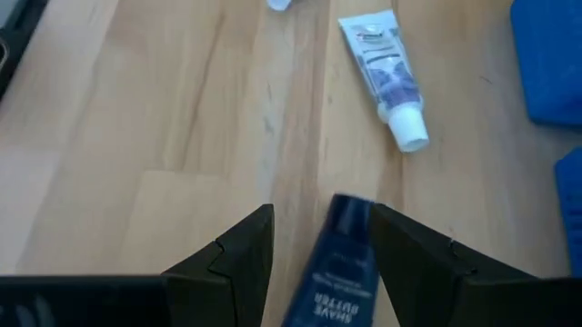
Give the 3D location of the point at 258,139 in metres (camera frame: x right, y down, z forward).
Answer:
(-0.019, -0.014, 0.163)

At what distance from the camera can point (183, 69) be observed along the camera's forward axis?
0.17 meters

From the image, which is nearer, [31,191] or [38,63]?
[31,191]

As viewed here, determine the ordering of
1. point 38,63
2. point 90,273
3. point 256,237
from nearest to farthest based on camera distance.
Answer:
point 256,237 → point 90,273 → point 38,63

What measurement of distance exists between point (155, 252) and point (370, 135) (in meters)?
0.13

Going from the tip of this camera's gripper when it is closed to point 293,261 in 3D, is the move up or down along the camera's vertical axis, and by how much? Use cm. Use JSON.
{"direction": "down", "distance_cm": 2.9}

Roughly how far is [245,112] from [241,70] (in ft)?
0.09

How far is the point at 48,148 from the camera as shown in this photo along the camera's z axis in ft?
0.51

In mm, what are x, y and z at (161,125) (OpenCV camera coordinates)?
(-73, -22, 163)

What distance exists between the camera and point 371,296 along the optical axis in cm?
12.0

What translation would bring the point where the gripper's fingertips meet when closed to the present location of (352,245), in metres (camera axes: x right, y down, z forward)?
(0.014, 0.015, 0.013)

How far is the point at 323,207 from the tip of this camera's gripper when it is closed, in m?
0.04

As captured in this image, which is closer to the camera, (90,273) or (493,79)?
(90,273)

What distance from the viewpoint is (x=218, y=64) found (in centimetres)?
17.8

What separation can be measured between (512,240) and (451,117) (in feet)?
0.24

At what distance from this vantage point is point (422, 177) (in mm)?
160

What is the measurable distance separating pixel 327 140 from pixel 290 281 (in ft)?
0.25

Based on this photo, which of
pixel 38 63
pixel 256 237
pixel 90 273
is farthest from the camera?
pixel 38 63

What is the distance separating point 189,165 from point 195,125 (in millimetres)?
24

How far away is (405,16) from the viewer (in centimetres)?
19.5

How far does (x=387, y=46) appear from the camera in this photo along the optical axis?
172mm

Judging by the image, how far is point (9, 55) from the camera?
0.17 meters

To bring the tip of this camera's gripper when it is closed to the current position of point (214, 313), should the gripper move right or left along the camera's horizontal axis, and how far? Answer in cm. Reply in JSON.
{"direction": "left", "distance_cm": 2.3}

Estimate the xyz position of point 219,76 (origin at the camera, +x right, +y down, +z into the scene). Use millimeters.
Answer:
(-43, -53, 175)

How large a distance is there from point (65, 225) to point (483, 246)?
0.692 ft

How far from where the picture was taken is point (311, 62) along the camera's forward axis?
0.593 ft

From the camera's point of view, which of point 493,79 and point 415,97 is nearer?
point 415,97
